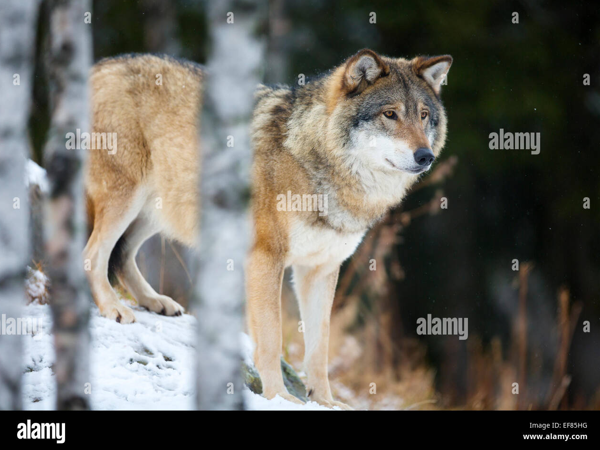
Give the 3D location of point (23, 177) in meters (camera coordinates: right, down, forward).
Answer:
(-1.42, -0.25, 3.11)

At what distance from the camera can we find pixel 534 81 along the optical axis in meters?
9.36

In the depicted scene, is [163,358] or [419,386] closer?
[163,358]

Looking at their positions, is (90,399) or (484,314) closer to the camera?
(90,399)

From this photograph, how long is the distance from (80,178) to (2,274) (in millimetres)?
611

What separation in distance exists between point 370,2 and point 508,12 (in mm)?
2247

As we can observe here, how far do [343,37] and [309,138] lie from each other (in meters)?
6.44

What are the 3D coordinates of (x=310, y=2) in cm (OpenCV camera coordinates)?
(19, -395, 1076)

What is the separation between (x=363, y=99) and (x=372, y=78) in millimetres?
172

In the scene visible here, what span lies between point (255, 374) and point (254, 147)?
174 cm

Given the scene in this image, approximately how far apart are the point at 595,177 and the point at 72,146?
330 inches

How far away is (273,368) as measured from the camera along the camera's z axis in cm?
427

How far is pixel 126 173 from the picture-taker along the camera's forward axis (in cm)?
486

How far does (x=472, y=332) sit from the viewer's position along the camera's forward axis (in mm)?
9988

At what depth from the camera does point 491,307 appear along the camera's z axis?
11.7 meters

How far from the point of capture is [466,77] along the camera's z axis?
934cm

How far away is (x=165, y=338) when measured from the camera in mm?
4499

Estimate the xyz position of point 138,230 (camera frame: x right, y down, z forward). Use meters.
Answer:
(-1.41, 0.05, 5.30)

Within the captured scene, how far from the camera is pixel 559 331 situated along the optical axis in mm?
6165

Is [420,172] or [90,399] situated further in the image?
[420,172]

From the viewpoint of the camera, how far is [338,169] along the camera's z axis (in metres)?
4.52

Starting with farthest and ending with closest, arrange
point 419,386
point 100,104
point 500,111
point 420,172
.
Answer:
1. point 500,111
2. point 419,386
3. point 100,104
4. point 420,172

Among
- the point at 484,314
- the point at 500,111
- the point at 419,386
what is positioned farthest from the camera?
the point at 484,314
